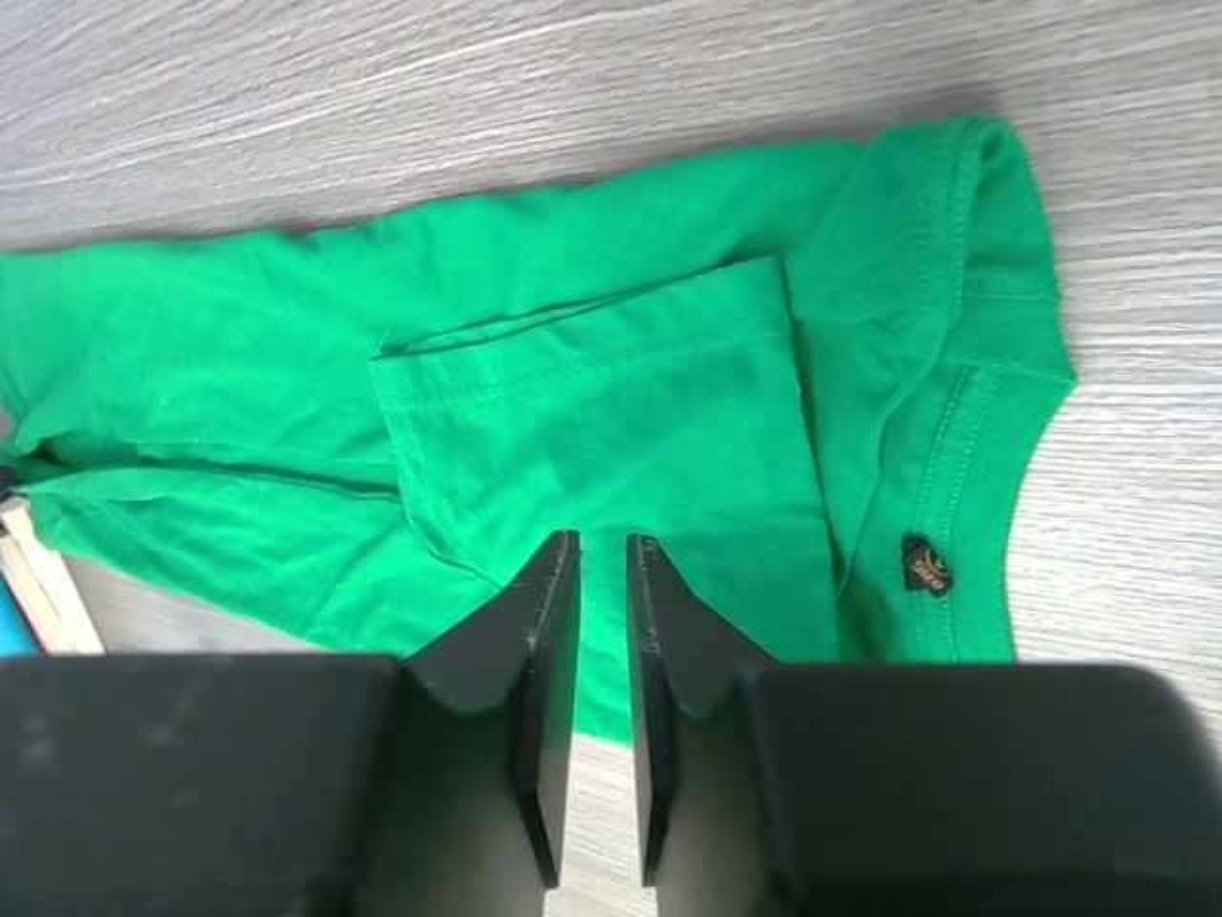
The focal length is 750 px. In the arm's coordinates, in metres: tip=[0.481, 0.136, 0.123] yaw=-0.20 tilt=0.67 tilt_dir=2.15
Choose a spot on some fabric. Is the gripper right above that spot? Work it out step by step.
Fabric: pixel (778, 362)
Spot straight below the gripper: (757, 408)
Gap right in the image ≈ 0.005 m
Gap up in the image ≈ 0.015 m
Image right, in the arm's axes = (cos(yaw), sin(yaw)) = (cos(-0.20), sin(-0.20)) = (0.980, -0.199)
Image up, in the arm's axes = (-sin(yaw), cos(yaw)) = (0.199, 0.980)
Move = gap right × image right + gap up × image up = 0.005 × (0.980, -0.199) + 0.015 × (0.199, 0.980) = (0.008, 0.014) m
New position = tip + move = (0.481, 0.136) + (0.008, 0.014) = (0.489, 0.150) m
Length of the move = √(0.008² + 0.014²) = 0.016 m
Lined up (within 0.02 m)? 0.016 < 0.02, so yes
